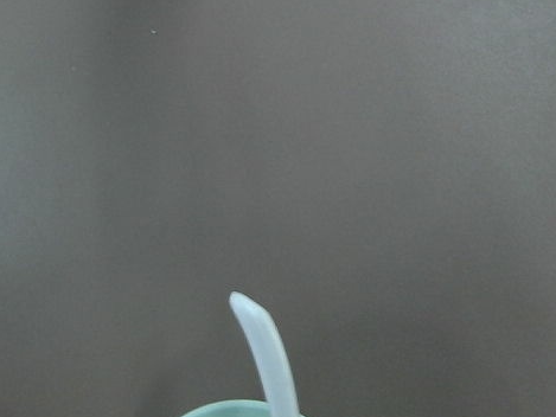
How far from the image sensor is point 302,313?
1.042 ft

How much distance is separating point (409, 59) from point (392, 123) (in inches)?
1.67

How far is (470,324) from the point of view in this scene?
0.29 metres

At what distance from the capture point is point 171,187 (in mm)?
363

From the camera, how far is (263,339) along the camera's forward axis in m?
0.17

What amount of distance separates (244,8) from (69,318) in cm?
24.4

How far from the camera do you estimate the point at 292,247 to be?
32.9 cm

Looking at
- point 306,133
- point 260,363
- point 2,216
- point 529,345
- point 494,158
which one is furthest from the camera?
point 2,216

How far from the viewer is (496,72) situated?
0.32m

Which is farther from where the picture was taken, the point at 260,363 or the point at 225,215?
the point at 225,215

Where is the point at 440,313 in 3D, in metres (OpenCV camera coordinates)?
(0.085, 0.055, 0.297)

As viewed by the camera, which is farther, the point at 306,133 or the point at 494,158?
the point at 306,133

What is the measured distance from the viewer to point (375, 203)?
321 mm

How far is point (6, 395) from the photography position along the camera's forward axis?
361 mm

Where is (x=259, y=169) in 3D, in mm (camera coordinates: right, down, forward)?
(-12, -25, 347)

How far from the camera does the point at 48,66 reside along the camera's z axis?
1.385 feet

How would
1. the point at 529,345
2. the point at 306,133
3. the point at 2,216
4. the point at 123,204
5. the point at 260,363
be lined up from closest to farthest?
the point at 260,363
the point at 529,345
the point at 306,133
the point at 123,204
the point at 2,216

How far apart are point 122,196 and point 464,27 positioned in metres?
0.24

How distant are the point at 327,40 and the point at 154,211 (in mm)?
160

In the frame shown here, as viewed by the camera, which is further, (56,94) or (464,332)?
(56,94)

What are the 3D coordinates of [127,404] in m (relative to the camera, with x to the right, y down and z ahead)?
(-0.092, 0.120, 0.335)

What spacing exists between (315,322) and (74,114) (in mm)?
238

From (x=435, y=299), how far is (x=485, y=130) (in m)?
0.10
